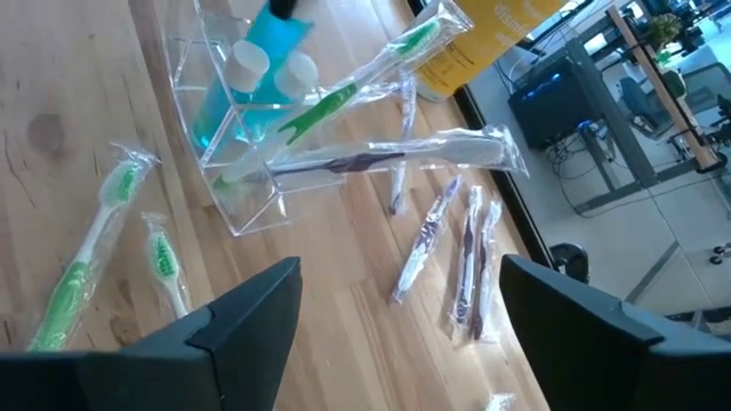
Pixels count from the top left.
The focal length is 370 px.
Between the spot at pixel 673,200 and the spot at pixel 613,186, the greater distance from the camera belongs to the spot at pixel 673,200.
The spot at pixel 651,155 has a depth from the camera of 2.26 m.
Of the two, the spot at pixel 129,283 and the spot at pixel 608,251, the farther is the spot at pixel 608,251.
